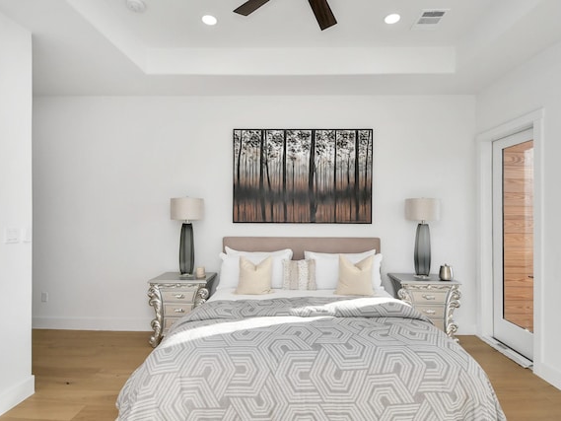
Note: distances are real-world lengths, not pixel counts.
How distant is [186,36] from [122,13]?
1.95 feet

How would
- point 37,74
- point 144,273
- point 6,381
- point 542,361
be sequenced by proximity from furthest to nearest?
1. point 144,273
2. point 37,74
3. point 542,361
4. point 6,381

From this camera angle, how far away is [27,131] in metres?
2.71

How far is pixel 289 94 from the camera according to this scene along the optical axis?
4151 mm

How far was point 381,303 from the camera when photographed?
104 inches

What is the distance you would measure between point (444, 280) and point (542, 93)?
75.7 inches

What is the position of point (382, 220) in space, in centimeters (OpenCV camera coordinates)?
(117, 11, 417)

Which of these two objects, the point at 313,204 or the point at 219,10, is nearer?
the point at 219,10

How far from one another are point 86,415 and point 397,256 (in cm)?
327

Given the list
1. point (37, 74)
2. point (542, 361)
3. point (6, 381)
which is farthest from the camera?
point (37, 74)

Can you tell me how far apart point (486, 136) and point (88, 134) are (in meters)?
4.49

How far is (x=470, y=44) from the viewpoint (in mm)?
3184

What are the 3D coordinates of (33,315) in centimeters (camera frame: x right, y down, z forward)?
(-292, 125, 432)

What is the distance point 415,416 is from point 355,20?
2.92 meters

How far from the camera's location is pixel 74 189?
14.1 feet

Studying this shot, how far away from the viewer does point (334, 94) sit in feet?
13.5

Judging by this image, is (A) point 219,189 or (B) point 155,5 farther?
(A) point 219,189

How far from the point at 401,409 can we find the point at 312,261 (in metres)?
1.90

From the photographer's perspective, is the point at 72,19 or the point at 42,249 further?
the point at 42,249

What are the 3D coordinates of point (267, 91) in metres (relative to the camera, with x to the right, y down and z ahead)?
(-0.14, -1.34, 4.07)

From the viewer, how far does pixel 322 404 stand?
1.88 metres

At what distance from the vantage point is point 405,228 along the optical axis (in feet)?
13.7

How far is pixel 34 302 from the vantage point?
14.1ft
